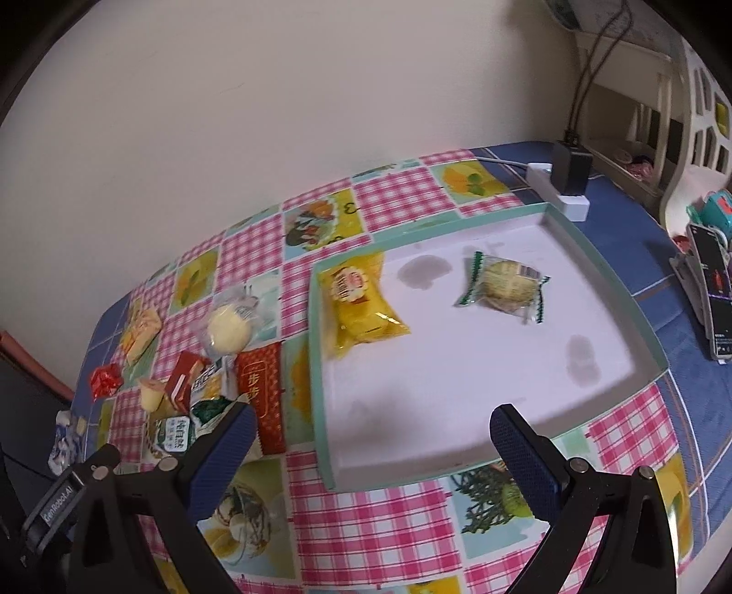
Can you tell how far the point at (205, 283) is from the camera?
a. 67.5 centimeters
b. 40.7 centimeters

b

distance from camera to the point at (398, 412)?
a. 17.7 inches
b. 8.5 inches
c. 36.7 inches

b

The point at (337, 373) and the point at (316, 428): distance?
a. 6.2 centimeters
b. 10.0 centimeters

a

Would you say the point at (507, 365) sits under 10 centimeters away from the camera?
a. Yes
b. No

b

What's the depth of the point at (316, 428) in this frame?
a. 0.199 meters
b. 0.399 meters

a

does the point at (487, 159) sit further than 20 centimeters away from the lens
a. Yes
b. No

a

